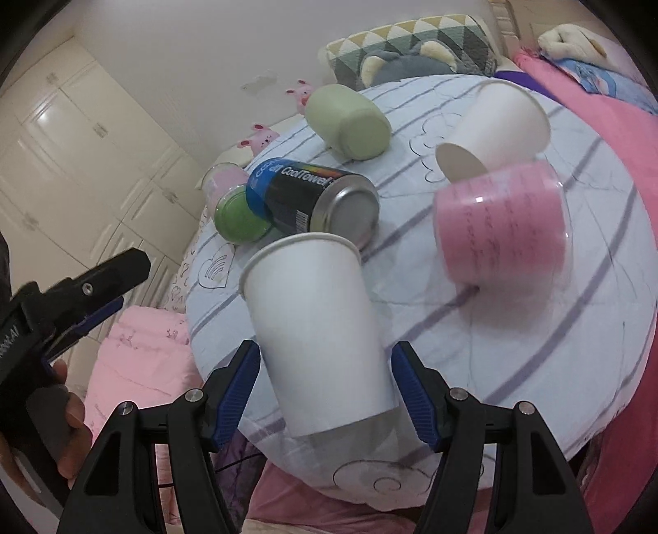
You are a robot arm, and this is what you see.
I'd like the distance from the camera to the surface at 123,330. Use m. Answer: 0.850
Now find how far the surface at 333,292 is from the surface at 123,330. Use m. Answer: 1.177
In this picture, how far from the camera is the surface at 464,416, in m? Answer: 0.060
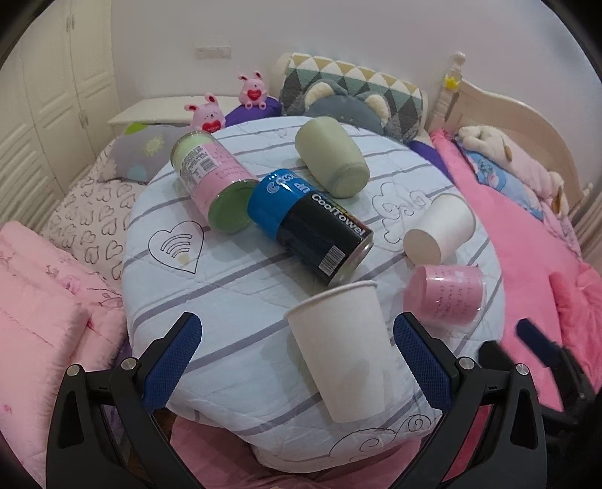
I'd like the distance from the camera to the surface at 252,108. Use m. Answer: 0.772
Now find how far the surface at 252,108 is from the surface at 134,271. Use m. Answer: 0.807
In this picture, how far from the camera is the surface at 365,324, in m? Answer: 0.134
